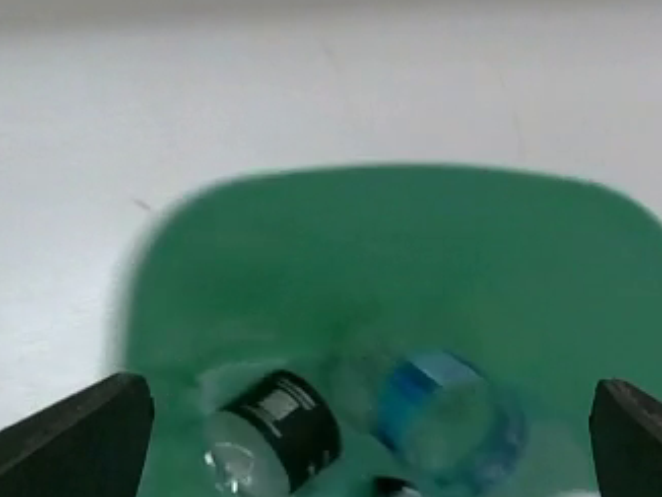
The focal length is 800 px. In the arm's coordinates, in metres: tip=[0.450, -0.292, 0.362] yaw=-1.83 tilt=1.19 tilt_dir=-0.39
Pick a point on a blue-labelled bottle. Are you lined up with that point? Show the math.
Blue-labelled bottle: at (441, 414)
Going straight down, the gripper lands at: (207, 491)
Gap right in the picture ≈ 0.102 m
Gap up in the picture ≈ 0.033 m
Picture right, in the arm's axes = (cos(yaw), sin(yaw)) = (cos(-1.83), sin(-1.83)) = (-0.256, -0.967)
Picture up, in the arm's axes = (-sin(yaw), cos(yaw)) = (0.967, -0.256)
Move = gap right × picture right + gap up × picture up = 0.102 × (-0.256, -0.967) + 0.033 × (0.967, -0.256) = (0.006, -0.107) m
Goal = tip + move = (0.450, -0.292) + (0.006, -0.107) = (0.456, -0.399) m
Distance to move = √(0.006² + (-0.107)²) = 0.107 m
Lined up (within 0.02 m)? 0.107 ≥ 0.02, so no
